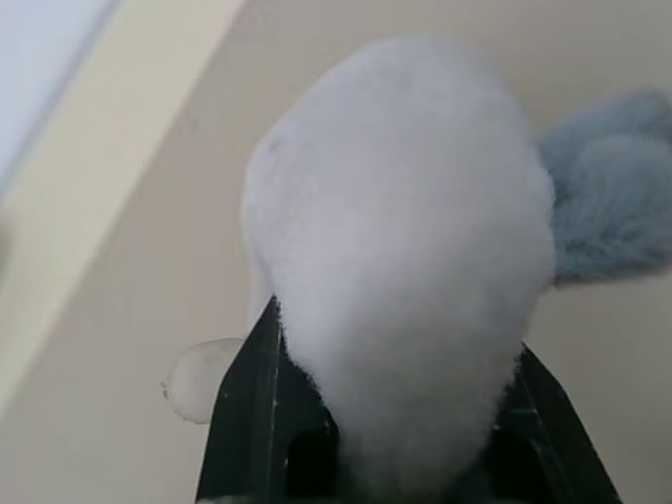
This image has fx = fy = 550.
What's the distance to point column 417, row 339 from the camera position in centimeters? -> roughly 5.9 centimeters
what is distance between point column 408, row 101 and point column 428, row 243
Measure in centimeters. -> roughly 2.2 centimeters
What's the camera depth reading for point column 591, row 457 in centimeters? -> roughly 6.3 centimeters
distance from camera to point column 428, row 243 in centimeters? -> roughly 6.0 centimeters
Give me the direct distance from point column 417, row 339 to point column 591, row 457. Measure in centimeters. -> roughly 2.5 centimeters
What's the spatial distance between point column 17, row 356 and point column 34, row 134 in centimeters? -> roughly 28.5 centimeters
